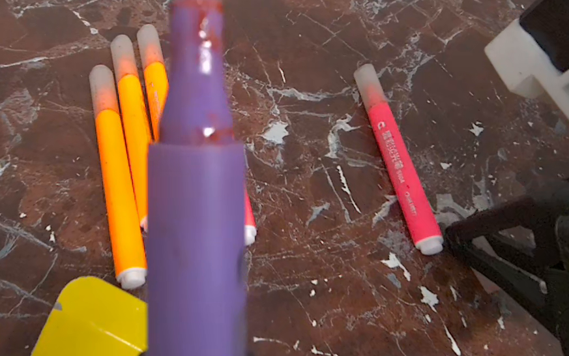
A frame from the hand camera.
- distance camera the purple pen seen at <196, 280>
[cm] Use a full sentence.
- Seen from the camera, the purple pen seen at <196, 280> lies at a depth of 6.0 cm.
- If you measured straight from the purple pen seen at <196, 280> to the spot at <132, 193> with a ruler, what would you get? [cm] Use a full sentence.
- The vector from the purple pen seen at <196, 280> to the spot at <132, 193> has a length of 18.2 cm.
- Can you estimate how far the spot at <323, 149> is from the spot at <229, 342>? [cm] Use a full sentence.
- Between the spot at <229, 342> and the spot at <323, 149>, the distance is 24.3 cm.
- Tell me how far into the scene the spot at <323, 149> sits, measured from the camera. [cm] Use a full sentence.
- From where the picture was taken, the spot at <323, 149> is about 30.2 cm away.
- What's the camera's distance to the spot at <255, 104>? [cm] Use a full sentence.
- The camera is separated from the spot at <255, 104> by 30.2 cm.
- what is distance between the spot at <122, 203> and the spot at <304, 79>
[cm] Use a full sentence.
- Measured in 3D, the distance from the spot at <122, 203> to the spot at <304, 79> is 16.9 cm.
